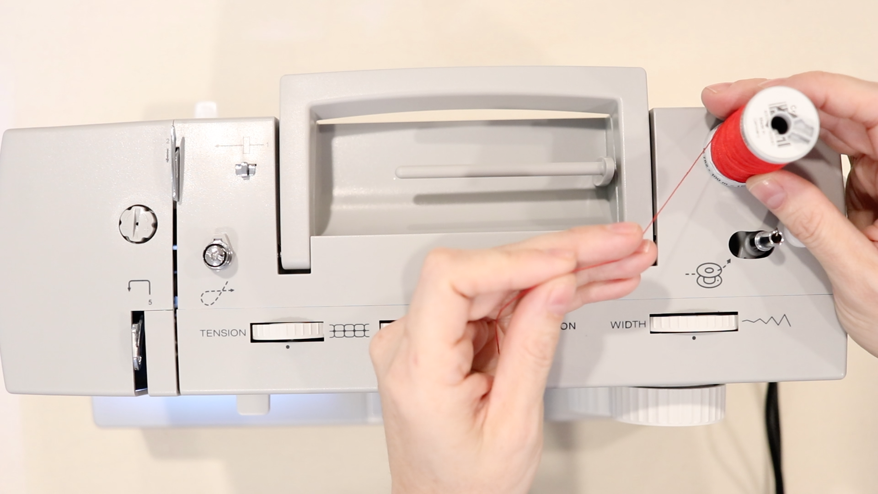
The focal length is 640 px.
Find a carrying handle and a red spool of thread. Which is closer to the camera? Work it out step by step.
Carrying handle: pixel (432, 96), depth ~ 28.9 cm
Red spool of thread: pixel (762, 135), depth ~ 23.9 cm
Depths: 23.9 < 28.9
Closer to the camera: red spool of thread
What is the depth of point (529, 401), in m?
0.24
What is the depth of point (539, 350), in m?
0.24
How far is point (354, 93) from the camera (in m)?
0.29
